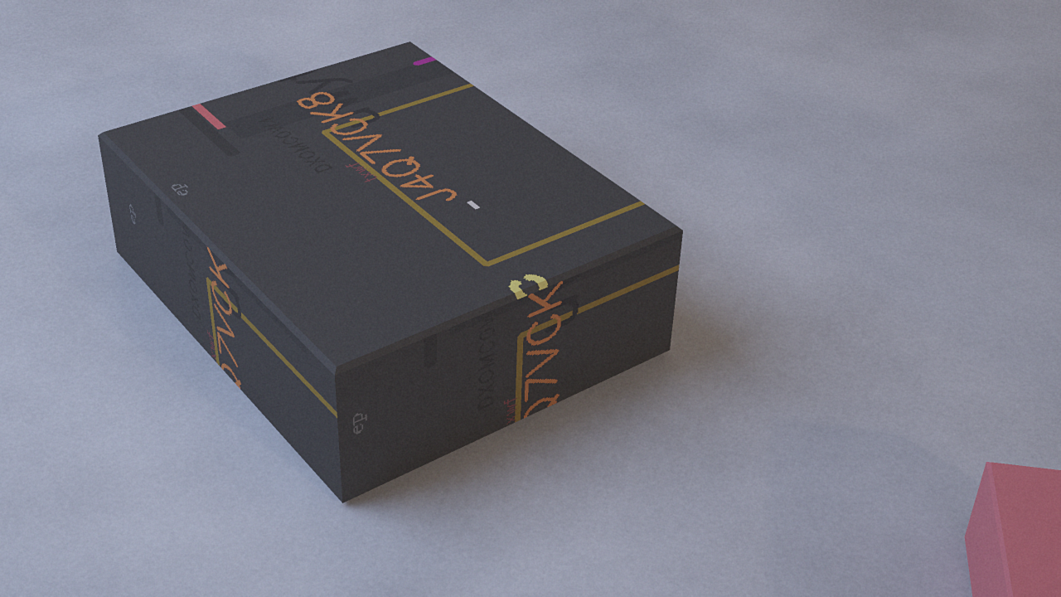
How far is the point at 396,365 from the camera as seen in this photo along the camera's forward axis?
220 mm

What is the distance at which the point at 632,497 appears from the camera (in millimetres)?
233

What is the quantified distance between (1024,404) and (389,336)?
0.11 metres

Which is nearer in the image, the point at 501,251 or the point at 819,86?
the point at 501,251

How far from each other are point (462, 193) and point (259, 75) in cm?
10.8

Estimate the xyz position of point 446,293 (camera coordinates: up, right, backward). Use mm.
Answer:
(1, -13, -229)

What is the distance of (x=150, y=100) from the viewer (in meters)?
0.33

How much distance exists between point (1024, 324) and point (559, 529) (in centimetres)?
10.4

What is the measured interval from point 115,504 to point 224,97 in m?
0.09

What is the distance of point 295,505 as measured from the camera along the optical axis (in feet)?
0.75

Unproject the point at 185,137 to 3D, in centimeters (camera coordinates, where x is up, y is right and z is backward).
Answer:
(2.9, -6.2, -26.5)

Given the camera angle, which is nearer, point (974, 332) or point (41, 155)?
point (974, 332)

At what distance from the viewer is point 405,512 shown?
0.23m

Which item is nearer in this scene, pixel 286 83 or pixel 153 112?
pixel 286 83

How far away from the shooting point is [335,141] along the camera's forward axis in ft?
0.87

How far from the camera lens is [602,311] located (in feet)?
0.80

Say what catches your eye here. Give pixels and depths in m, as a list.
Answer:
- box (389, 259): 0.236 m

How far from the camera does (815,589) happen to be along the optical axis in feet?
0.72
